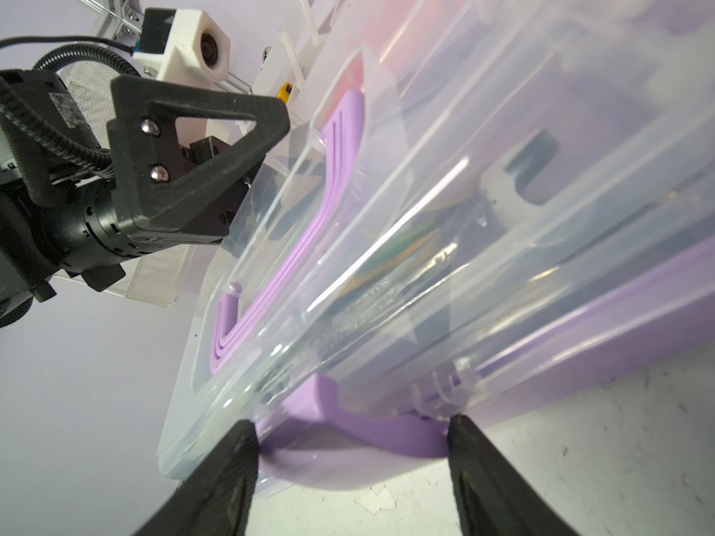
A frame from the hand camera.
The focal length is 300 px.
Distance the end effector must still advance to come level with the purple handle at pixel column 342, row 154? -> ~0.020 m
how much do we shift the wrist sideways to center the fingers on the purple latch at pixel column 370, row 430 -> 0.005 m right
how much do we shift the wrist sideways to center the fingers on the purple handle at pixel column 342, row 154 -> 0.003 m left
